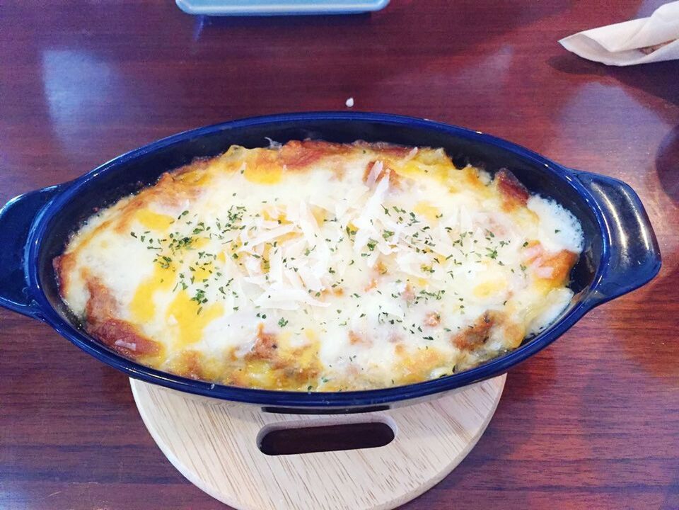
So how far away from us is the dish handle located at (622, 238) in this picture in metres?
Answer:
0.325m
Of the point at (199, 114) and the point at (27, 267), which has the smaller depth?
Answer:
the point at (27, 267)
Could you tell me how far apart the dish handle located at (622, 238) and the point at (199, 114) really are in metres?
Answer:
0.218m
